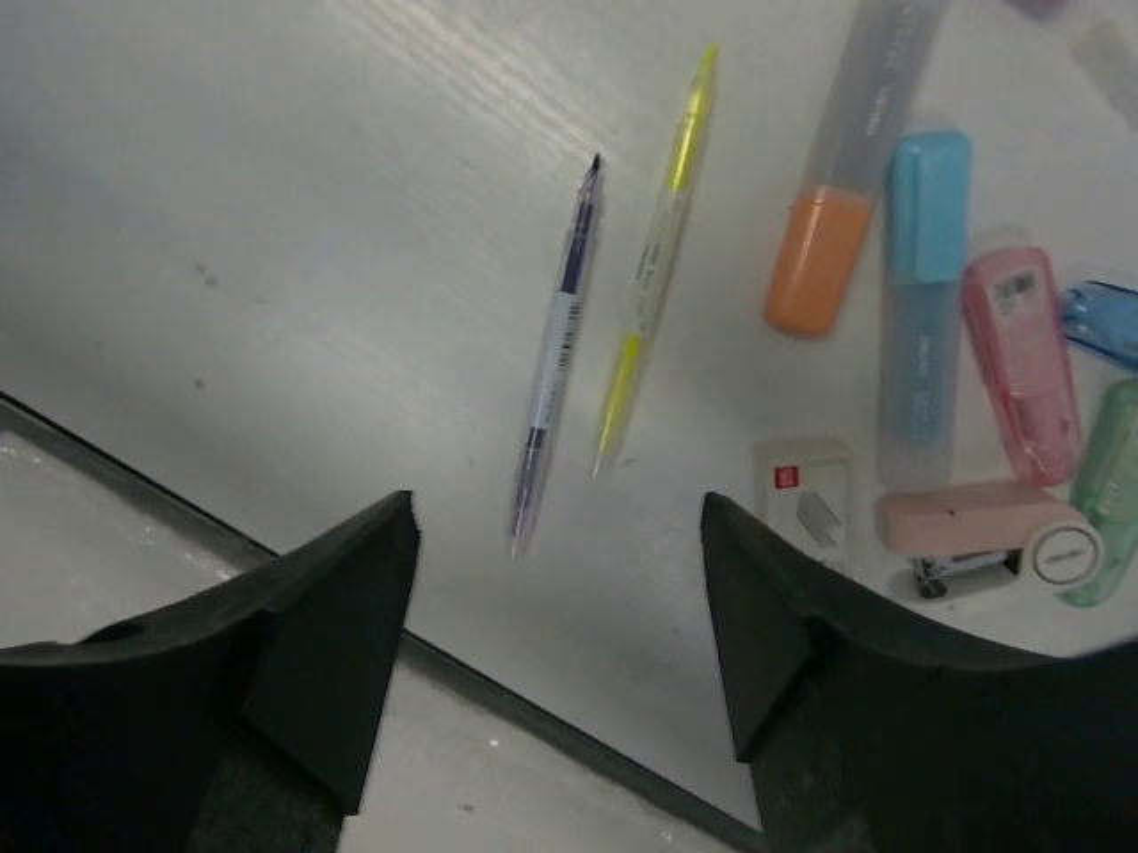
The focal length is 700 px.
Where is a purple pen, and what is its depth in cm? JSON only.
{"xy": [562, 324], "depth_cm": 24.3}
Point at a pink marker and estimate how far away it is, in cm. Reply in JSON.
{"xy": [1009, 283], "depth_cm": 22.0}
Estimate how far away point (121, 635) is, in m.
0.075
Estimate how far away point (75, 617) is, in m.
0.278
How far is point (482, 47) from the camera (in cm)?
22.0
